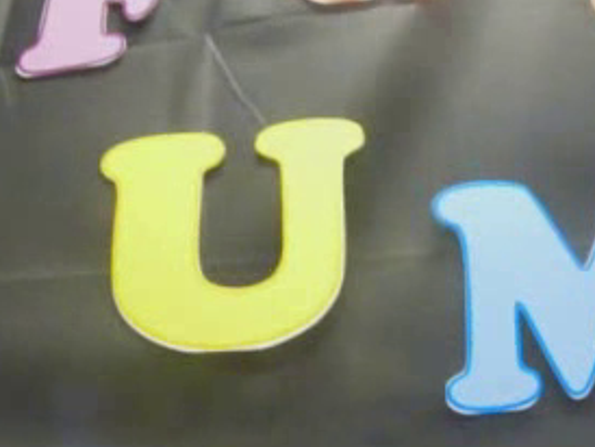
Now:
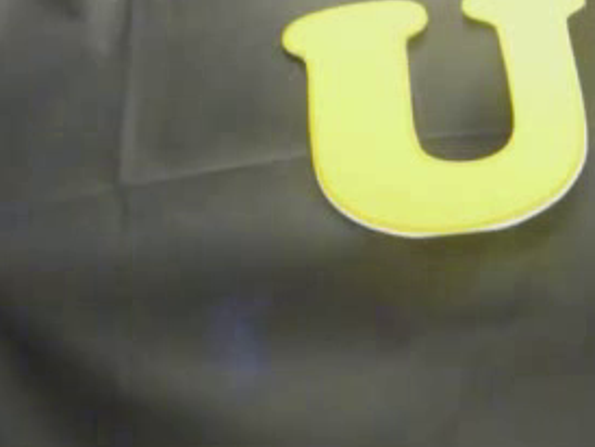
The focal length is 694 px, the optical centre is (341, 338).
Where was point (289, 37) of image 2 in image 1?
[107, 162]
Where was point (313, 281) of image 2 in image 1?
[107, 378]
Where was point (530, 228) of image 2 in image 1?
[289, 348]
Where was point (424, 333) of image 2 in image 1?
[190, 430]
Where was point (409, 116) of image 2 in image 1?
[196, 243]
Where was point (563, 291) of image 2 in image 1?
[312, 400]
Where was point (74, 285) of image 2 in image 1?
out of view
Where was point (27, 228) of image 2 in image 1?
out of view
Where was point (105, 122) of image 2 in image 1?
out of view
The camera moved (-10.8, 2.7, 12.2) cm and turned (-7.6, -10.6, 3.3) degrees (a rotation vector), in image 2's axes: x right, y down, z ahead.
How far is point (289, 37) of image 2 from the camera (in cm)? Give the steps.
Match in image 1: (107, 162)
Lens distortion: too large to triangulate
Depth by eye ≈ 74.1 cm
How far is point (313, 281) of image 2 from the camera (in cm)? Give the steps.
Match in image 1: (107, 378)
Lens distortion: too large to triangulate
Depth by eye ≈ 72.8 cm
